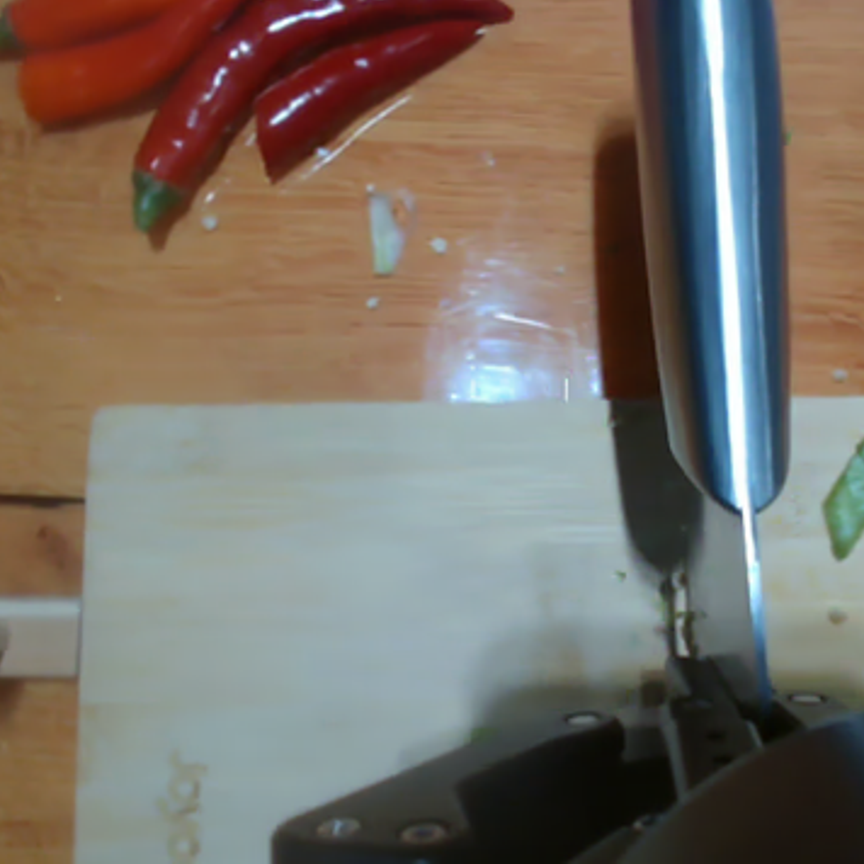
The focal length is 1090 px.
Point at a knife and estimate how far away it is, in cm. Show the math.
Location: (707, 49)
Endpoints: (658, 353), (786, 345)
Span in pixels = √((786 − 658)² + (353 − 345)²) = 128 px
True span ≈ 2.0 cm
Distance from the camera = focal length × true span / span in pixels = 1090 × 2.0 / 128 = 17.0 cm
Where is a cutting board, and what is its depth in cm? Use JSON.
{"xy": [377, 569], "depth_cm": 27.1}
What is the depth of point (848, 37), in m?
0.307
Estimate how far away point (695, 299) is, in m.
0.170
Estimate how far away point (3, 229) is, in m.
0.302
